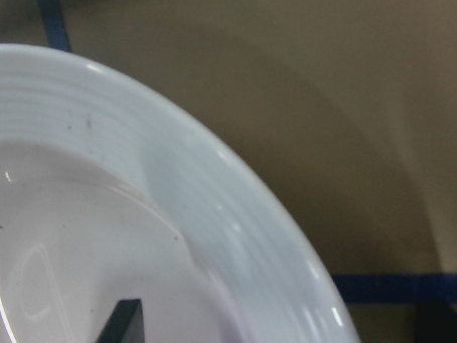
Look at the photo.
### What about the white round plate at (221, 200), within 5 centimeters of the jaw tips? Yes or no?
no

